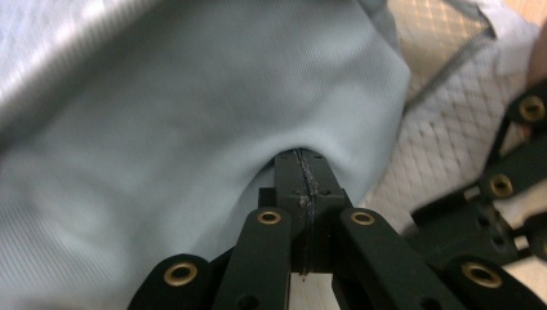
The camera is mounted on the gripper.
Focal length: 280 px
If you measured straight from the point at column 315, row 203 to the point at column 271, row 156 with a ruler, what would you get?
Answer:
about 44 mm
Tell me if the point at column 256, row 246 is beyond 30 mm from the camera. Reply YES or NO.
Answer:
YES
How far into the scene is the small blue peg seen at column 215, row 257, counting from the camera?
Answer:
no small blue peg in this image
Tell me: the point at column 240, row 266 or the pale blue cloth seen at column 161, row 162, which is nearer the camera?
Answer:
the point at column 240, row 266
